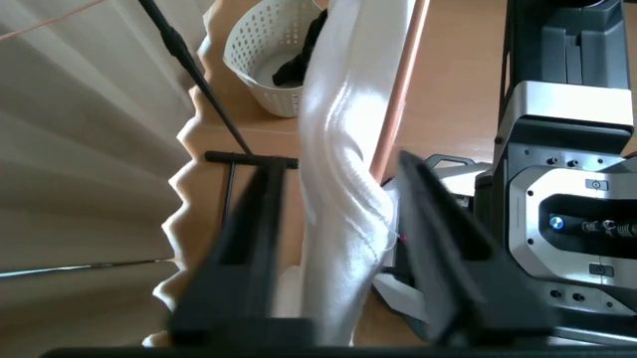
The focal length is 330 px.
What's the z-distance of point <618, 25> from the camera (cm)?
45.2 centimetres
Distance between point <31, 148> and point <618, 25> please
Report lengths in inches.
38.3 inches
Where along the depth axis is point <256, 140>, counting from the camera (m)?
1.395 metres
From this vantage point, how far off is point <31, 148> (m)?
0.594 metres
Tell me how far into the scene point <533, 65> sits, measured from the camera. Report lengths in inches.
17.9 inches
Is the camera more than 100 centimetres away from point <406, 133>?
Yes
